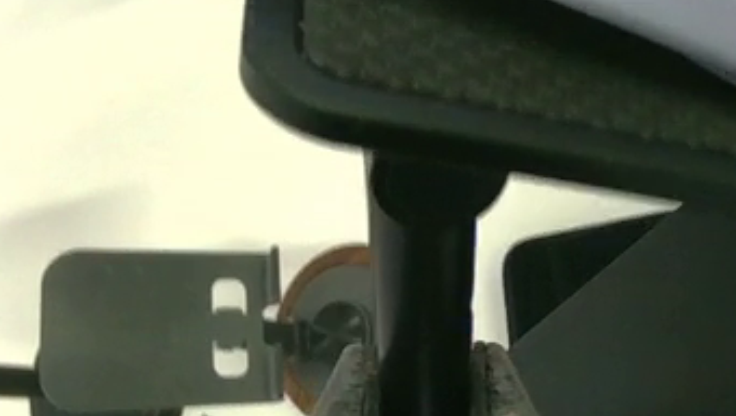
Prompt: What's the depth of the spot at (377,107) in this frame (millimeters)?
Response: 74mm

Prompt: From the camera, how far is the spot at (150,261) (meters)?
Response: 0.411m

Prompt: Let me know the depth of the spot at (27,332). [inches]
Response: 23.9in

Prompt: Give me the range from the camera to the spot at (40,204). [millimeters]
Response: 625mm

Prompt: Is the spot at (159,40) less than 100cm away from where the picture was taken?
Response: yes

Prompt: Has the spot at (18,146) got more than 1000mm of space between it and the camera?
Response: no

